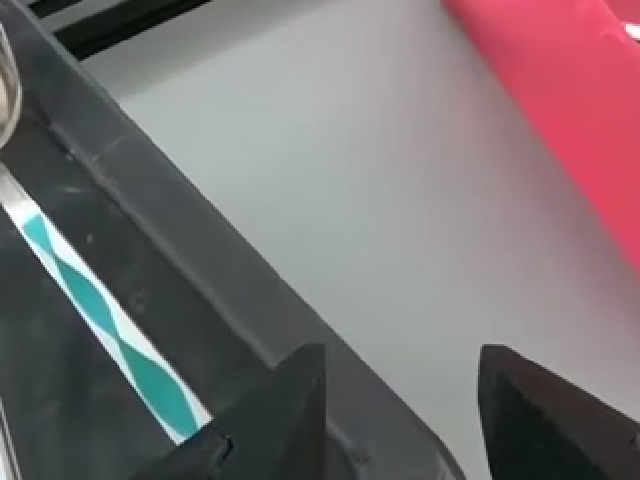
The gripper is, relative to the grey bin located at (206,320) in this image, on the right.
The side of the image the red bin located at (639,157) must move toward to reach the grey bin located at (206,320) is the left.
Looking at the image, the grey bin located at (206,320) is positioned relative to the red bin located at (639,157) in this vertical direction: down.
